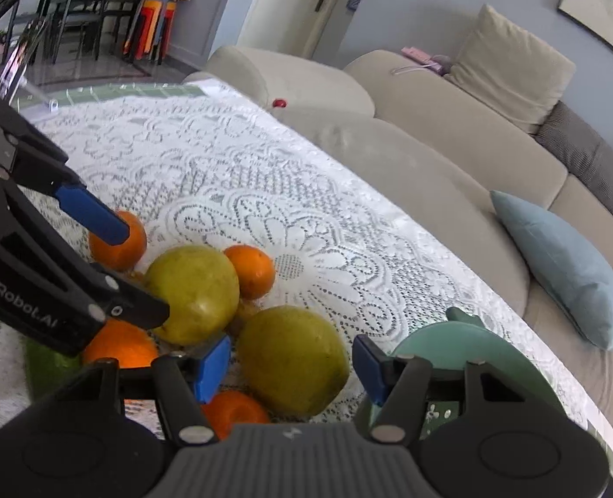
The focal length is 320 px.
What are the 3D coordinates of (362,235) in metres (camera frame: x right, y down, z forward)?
(0.068, -0.016, 0.397)

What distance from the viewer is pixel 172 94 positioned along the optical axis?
55.4 centimetres

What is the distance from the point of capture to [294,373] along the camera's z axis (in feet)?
0.53

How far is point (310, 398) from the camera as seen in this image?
0.527 ft

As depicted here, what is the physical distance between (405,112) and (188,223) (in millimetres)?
1104

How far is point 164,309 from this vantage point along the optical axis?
0.490 feet

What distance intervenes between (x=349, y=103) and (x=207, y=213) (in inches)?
35.66

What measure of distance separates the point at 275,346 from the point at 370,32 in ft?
5.42

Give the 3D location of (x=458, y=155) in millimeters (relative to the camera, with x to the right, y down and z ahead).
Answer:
(549, -340, 1060)

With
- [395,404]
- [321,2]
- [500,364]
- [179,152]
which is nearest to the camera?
[395,404]

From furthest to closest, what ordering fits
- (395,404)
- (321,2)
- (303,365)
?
(321,2), (303,365), (395,404)

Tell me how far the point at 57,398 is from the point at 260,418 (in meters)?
0.11

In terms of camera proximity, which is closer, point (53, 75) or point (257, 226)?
point (257, 226)

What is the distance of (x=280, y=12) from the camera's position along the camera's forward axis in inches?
85.31

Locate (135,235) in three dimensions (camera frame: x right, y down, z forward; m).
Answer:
(-0.123, -0.011, 0.213)

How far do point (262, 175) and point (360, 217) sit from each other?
0.464ft

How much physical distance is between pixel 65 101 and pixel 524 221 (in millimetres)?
922

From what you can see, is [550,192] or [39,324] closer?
[39,324]

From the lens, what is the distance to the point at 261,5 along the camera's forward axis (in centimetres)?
197.9

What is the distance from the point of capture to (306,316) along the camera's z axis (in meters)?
0.18

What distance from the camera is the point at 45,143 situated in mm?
134

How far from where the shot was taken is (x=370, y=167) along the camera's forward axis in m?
0.62

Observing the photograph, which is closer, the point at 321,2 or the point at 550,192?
the point at 550,192
